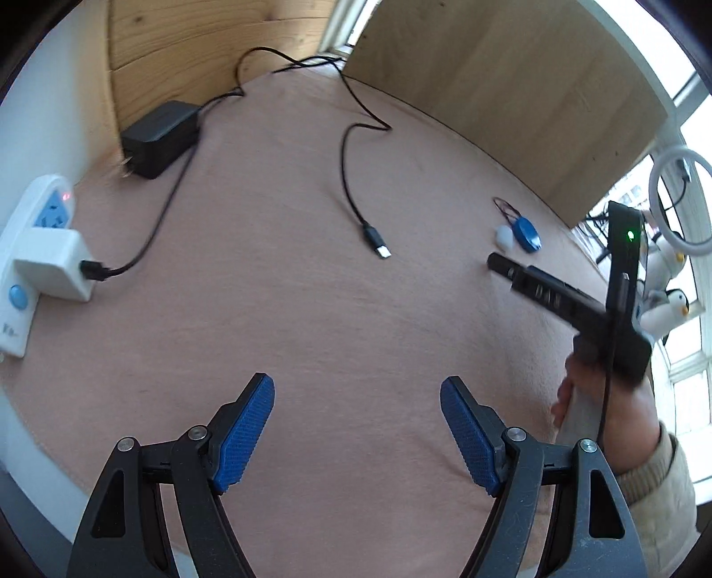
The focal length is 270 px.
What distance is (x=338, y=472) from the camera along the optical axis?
0.13 m

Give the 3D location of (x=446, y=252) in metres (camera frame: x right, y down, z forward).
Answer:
(0.078, -0.044, 0.226)

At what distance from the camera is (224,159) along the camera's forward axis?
182mm

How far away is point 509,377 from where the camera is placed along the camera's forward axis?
197 millimetres

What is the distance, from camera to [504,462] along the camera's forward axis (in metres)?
0.06

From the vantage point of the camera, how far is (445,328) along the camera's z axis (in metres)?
0.19

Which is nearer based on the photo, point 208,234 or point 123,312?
point 123,312

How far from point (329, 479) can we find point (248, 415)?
0.07 m

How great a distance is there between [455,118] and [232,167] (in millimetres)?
380

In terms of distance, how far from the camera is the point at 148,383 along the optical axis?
10.8 cm

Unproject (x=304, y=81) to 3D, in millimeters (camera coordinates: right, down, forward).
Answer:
(-75, -316, 288)

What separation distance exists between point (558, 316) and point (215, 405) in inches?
8.66

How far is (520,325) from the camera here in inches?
8.98

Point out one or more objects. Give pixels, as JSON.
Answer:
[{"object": "white power strip", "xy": [31, 249]}]

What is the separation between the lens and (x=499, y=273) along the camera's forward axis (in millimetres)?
227

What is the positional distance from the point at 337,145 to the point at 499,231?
7.74 inches

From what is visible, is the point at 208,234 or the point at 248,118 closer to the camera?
the point at 208,234

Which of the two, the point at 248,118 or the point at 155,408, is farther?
the point at 248,118
